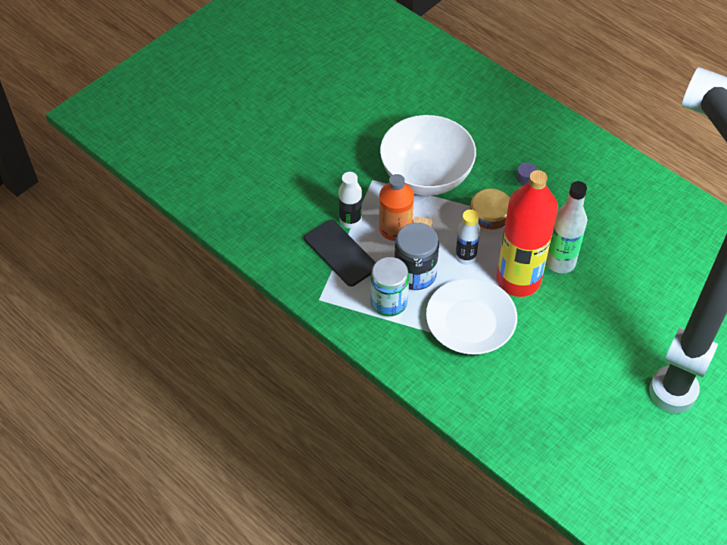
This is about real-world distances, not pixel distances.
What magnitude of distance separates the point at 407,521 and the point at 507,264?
2.619 ft

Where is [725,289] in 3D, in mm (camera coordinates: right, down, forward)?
(559, 26, 1725)

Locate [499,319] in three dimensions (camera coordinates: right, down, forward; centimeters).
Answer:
(26.0, 9.1, 213.6)

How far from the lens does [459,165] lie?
2.34 m

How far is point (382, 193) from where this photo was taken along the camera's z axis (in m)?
2.18

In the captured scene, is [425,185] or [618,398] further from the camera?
[425,185]

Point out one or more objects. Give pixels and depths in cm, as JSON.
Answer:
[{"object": "plate", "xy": [472, 316], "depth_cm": 214.4}, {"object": "bottle", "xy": [468, 238], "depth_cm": 214.5}]

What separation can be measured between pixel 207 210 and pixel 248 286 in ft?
2.34

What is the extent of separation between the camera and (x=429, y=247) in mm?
2094

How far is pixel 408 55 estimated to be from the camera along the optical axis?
2555mm

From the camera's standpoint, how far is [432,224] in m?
2.24

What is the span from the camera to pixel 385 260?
6.863ft

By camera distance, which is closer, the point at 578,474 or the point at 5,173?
the point at 578,474

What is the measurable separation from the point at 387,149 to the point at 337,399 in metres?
0.75

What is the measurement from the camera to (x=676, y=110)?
3.35 metres

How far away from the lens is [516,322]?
2.11 meters

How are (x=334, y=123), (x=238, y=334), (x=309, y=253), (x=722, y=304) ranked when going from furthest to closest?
1. (x=238, y=334)
2. (x=334, y=123)
3. (x=309, y=253)
4. (x=722, y=304)

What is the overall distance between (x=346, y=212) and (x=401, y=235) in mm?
166
